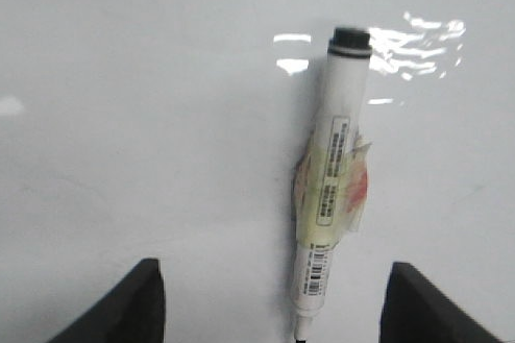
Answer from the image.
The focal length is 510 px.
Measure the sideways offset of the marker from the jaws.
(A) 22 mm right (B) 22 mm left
A
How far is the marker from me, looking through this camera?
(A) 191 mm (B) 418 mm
A
